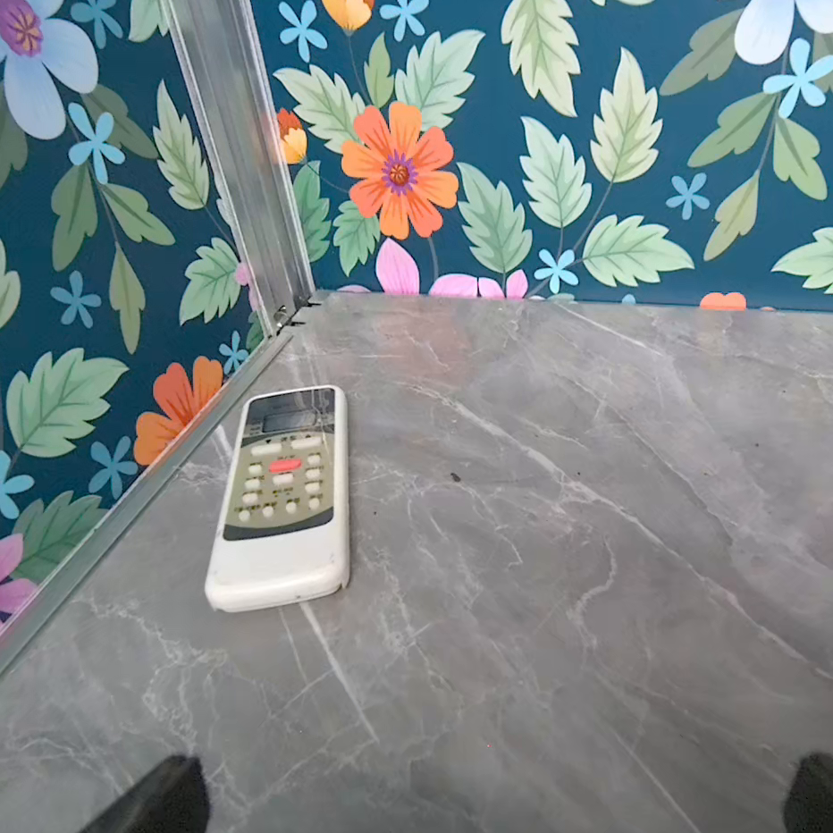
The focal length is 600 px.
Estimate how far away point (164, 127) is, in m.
0.38
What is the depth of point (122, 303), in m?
0.36
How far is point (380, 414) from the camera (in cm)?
33.4
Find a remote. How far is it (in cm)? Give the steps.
Location: (282, 547)
Edges: (223, 499), (347, 497)
Size in the image = √((347 - 223)² + (499 - 497)²) = 124 px
Physical size ≈ 5.4 cm
Depth = focal length · physical size / size in the image = 600 · 5.4 / 124 = 26.1 cm
